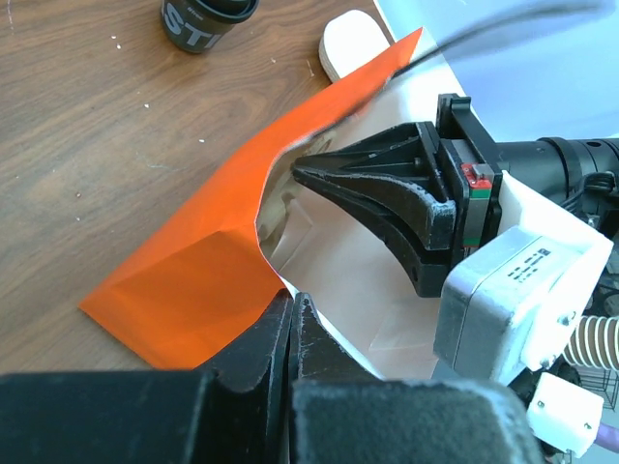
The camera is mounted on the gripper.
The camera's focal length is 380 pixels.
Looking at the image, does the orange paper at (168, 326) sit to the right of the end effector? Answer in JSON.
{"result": false}

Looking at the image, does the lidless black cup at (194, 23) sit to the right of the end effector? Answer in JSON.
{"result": false}

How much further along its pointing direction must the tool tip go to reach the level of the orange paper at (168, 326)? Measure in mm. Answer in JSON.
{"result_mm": 41}

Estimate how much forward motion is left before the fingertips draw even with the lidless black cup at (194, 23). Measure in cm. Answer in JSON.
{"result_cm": 32}

